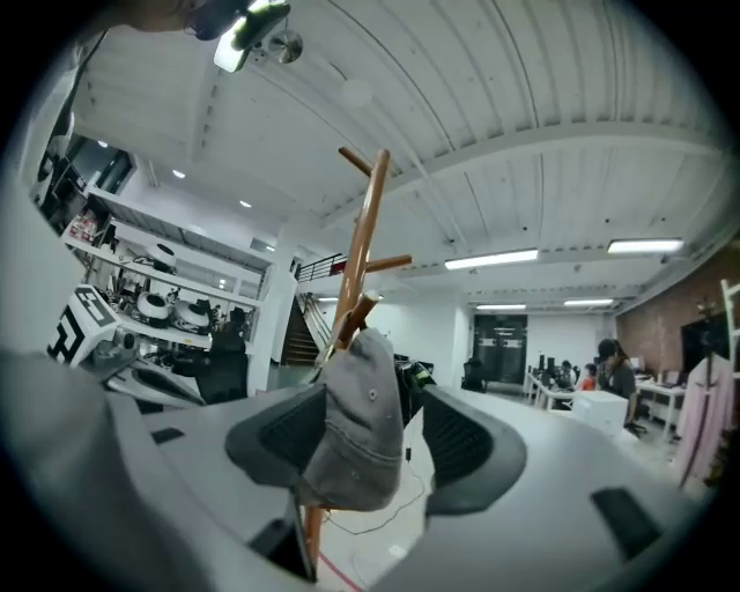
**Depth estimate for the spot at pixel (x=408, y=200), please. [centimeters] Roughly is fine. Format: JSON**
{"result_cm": 182}

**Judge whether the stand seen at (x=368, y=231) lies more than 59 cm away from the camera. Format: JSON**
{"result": false}

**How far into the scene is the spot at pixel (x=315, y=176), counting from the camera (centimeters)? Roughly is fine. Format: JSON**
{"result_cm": 164}

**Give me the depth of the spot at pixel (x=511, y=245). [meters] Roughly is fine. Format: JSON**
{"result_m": 2.12}

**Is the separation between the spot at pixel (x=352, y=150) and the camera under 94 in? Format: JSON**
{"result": true}

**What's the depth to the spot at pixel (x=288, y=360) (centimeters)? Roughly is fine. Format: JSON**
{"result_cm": 425}

